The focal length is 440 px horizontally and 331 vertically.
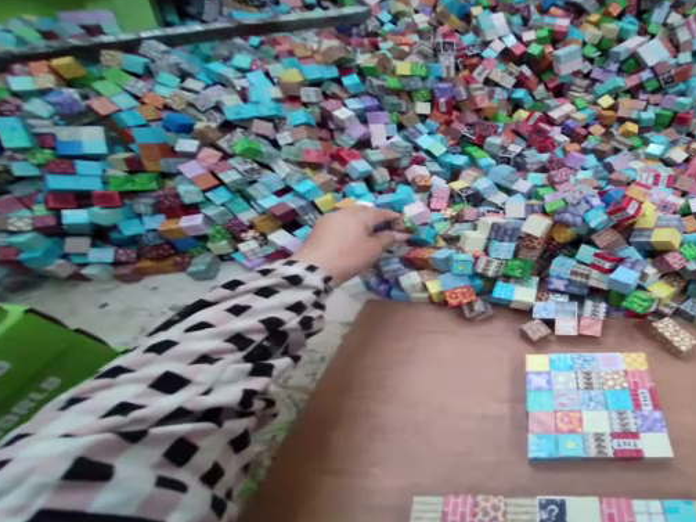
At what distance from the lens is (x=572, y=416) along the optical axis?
0.30 meters

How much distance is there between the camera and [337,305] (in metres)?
0.50

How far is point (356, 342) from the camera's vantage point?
0.45 meters

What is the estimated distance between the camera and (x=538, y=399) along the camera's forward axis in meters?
0.32

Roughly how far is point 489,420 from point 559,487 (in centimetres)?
7.7

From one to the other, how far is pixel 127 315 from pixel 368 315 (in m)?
0.27

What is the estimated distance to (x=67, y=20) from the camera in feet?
2.31

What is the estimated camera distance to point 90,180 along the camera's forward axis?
58.2 centimetres

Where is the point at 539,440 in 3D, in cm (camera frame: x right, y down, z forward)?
(13.6, 17.4, 30.2)

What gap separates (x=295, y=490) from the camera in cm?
36.3

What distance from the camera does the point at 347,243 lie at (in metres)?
0.39

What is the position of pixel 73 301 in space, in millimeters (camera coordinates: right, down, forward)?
(-281, 56, 640)

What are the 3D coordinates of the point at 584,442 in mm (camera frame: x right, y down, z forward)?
(165, 174, 288)

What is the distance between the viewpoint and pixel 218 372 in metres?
0.29
